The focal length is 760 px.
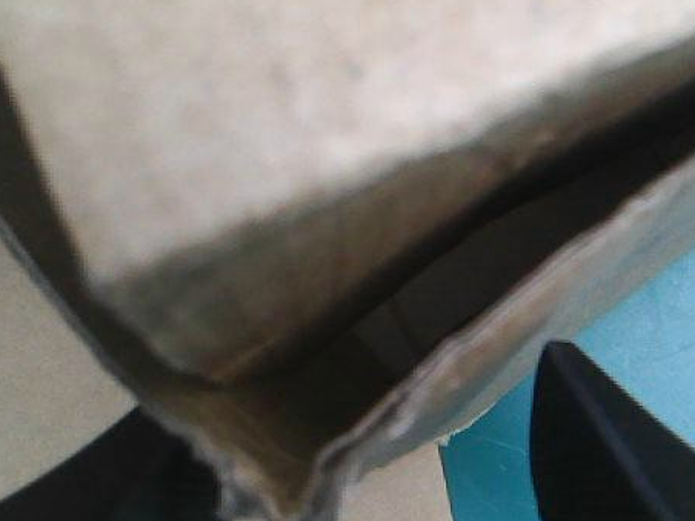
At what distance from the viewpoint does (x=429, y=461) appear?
0.238 meters

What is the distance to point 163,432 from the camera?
0.302 feet

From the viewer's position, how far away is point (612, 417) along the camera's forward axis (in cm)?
9.5

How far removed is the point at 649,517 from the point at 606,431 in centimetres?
1.7

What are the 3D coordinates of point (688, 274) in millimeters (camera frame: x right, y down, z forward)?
(104, 4, 230)

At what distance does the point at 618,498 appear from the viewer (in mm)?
85

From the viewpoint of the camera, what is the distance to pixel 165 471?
0.085m

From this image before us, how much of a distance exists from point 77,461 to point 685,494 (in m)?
0.064

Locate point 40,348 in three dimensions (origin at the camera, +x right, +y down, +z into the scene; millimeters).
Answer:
(-104, 29, 269)

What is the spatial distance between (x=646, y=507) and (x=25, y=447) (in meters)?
0.235

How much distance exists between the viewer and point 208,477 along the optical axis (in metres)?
0.102

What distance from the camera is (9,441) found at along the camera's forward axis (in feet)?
0.874

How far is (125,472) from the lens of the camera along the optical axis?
0.083m

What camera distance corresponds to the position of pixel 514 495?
232 millimetres

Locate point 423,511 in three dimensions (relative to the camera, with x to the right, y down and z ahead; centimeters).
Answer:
(2.3, 7.4, 23.4)
